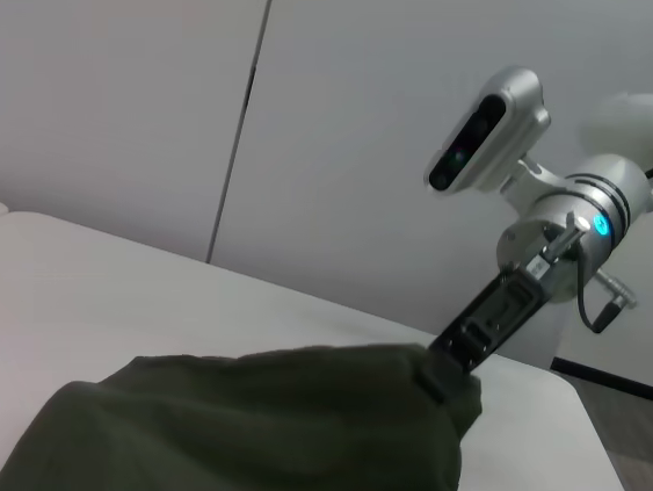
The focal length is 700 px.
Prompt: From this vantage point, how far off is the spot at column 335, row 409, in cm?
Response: 40.5 cm or so.

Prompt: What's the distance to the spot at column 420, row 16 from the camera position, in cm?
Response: Depth: 69.0 cm.

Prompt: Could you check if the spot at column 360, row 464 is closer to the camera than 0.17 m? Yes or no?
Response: no

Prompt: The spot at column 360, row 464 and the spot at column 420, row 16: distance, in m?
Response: I get 0.461 m.

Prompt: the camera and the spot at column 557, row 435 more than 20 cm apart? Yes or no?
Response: yes

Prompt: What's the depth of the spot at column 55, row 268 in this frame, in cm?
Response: Roughly 61.7 cm from the viewpoint.

